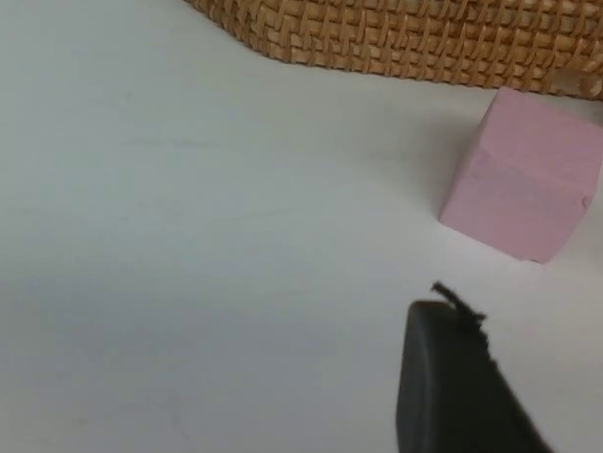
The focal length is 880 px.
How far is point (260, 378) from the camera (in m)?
0.218
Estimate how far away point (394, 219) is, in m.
0.266
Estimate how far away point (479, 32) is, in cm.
30.7
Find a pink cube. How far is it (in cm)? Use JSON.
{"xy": [523, 174], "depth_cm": 24.6}
